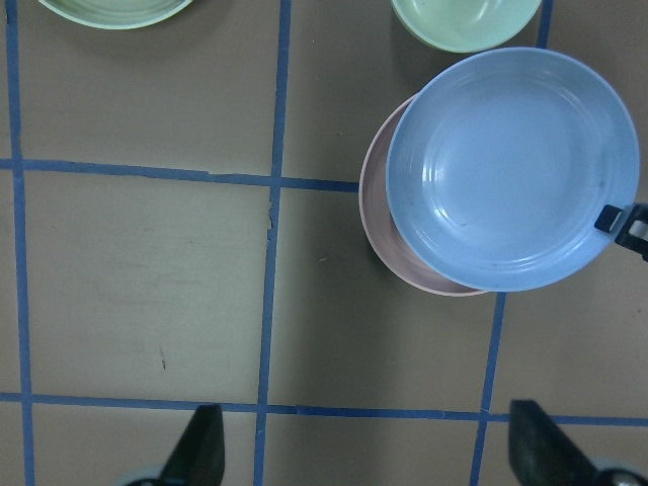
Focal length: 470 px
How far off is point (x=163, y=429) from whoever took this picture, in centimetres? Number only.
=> 50.0
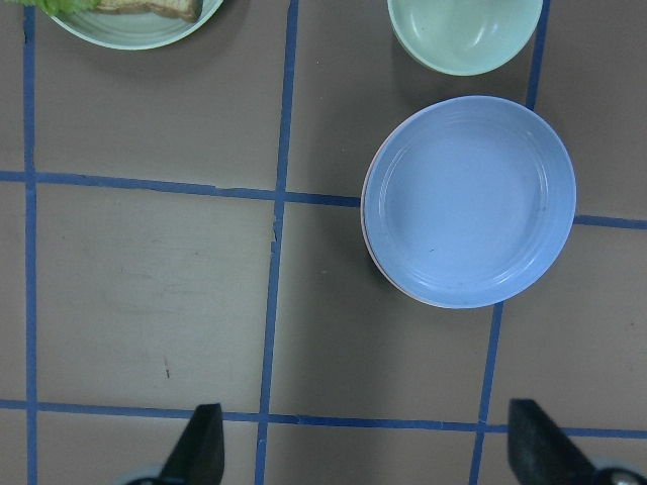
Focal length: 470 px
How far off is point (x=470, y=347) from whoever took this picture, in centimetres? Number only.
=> 51.2
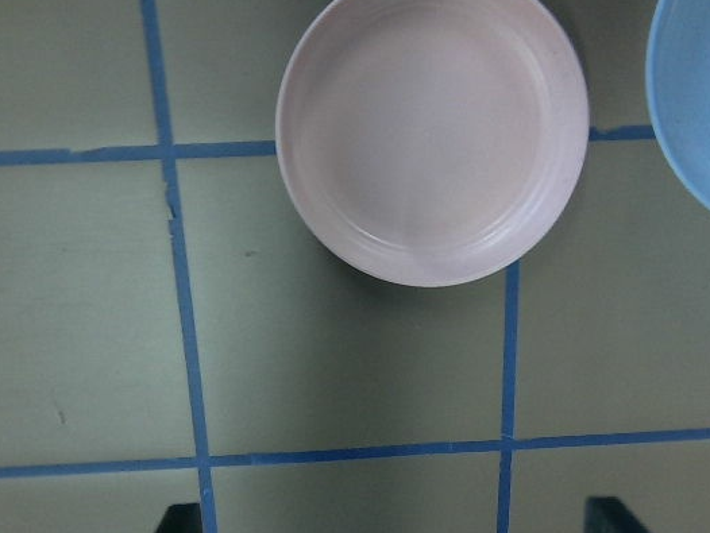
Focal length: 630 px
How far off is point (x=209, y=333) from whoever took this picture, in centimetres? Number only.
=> 46.4
